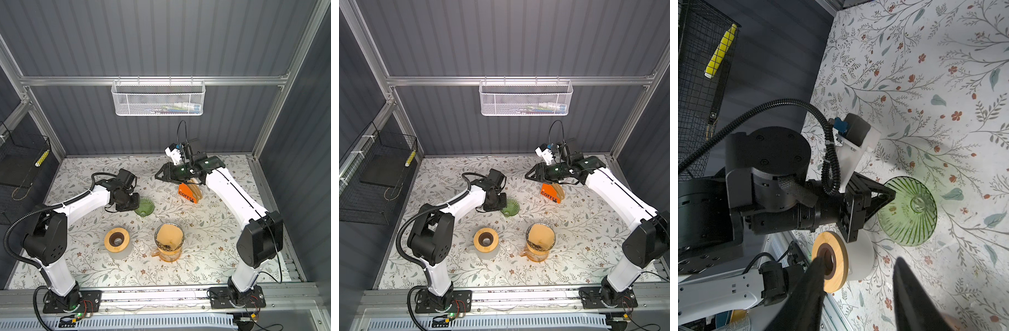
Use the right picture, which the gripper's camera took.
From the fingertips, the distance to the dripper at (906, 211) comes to 22.0 cm.
